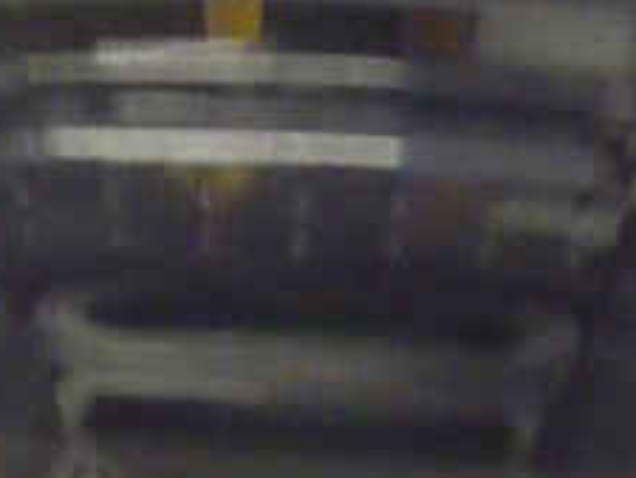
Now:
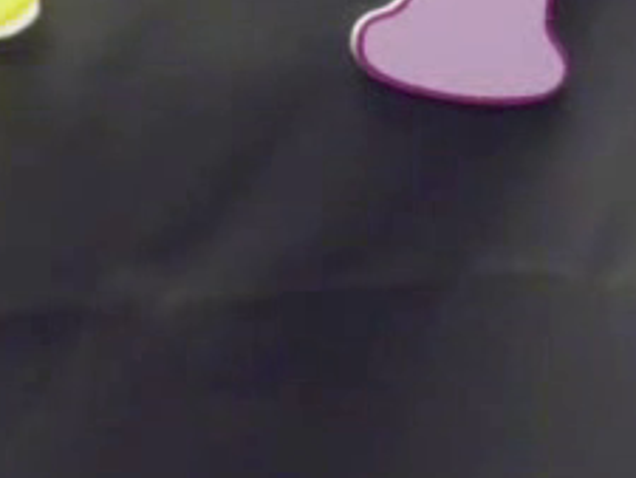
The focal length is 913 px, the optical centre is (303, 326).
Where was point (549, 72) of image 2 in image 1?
out of view
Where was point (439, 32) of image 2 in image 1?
out of view
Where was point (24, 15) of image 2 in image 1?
out of view
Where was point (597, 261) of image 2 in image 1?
out of view
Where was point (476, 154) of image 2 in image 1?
out of view
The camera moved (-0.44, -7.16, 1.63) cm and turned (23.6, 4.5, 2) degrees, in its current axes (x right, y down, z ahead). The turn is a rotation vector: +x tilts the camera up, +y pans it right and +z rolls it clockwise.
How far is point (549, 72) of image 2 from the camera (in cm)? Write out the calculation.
In image 1: out of view, so can't triangulate
Estimated depth ≈ 53.7 cm
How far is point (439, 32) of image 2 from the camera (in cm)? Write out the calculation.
In image 1: out of view, so can't triangulate
Estimated depth ≈ 51.7 cm
